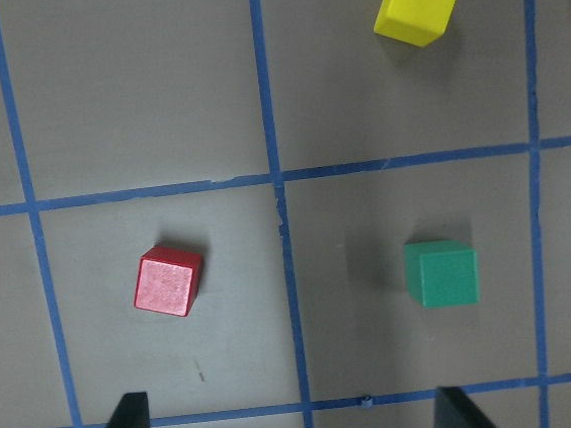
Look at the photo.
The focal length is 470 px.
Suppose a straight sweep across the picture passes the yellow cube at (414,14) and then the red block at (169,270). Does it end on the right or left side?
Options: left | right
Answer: left
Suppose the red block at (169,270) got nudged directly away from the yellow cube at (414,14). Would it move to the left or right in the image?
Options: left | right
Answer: left
